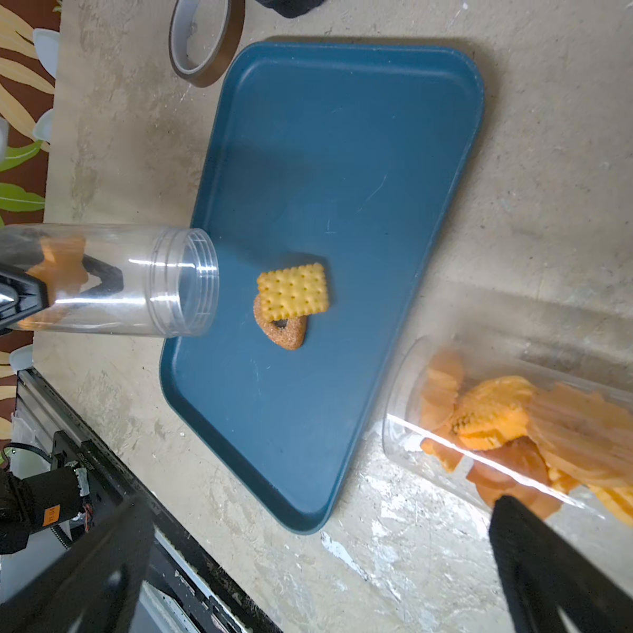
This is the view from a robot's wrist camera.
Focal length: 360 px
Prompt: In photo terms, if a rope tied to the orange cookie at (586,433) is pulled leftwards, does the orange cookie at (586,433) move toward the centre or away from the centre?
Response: toward the centre

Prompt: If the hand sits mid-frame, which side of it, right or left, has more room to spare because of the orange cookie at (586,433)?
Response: left

